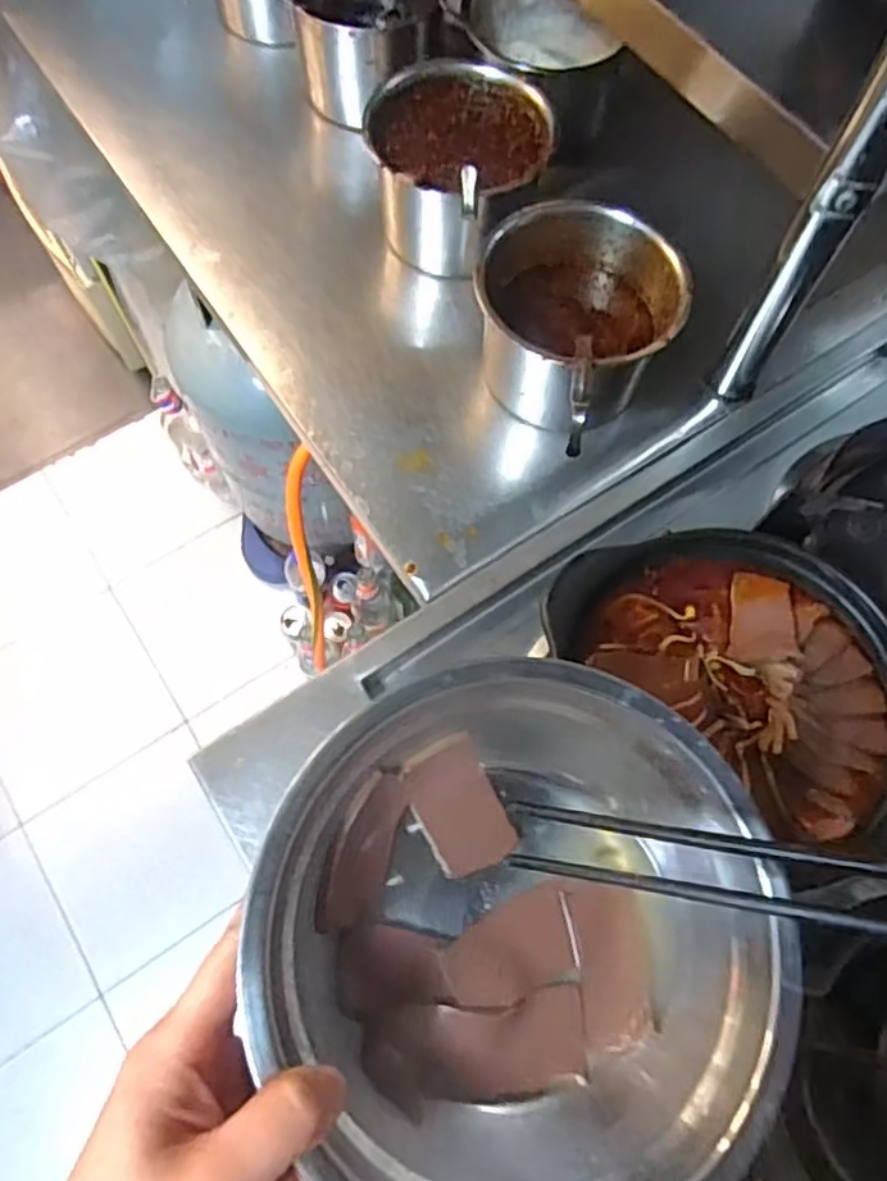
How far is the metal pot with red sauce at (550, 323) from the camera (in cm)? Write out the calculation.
Opposite edges: (637, 217), (500, 406)
True span: about 18.5 cm
Span in the image = sqrt((637 - 500)^2 + (406 - 217)^2) = 233 px
Focal length: about 780 px
Depth = focal length * true span / span in the image = 780 * 18.5 / 233 = 61.9 cm
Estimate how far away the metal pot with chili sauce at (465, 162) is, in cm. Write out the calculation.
Opposite edges: (458, 60), (458, 279)
True span: about 18.9 cm
Span in the image = 279 - 60 = 219 px
Depth = focal length * true span / span in the image = 780 * 18.9 / 219 = 67.3 cm
